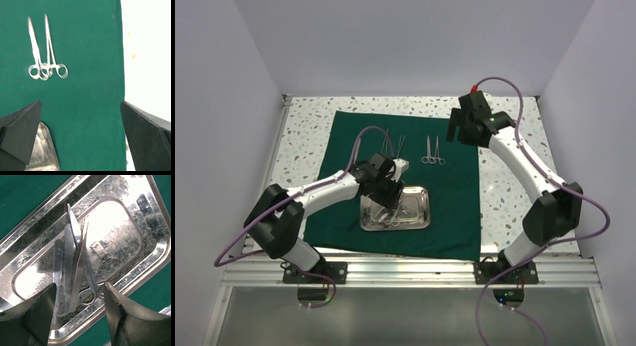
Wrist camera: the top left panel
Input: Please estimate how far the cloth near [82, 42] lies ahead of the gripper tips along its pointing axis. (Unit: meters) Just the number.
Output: 0.196
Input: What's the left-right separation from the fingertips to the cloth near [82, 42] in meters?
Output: 0.003 to the right
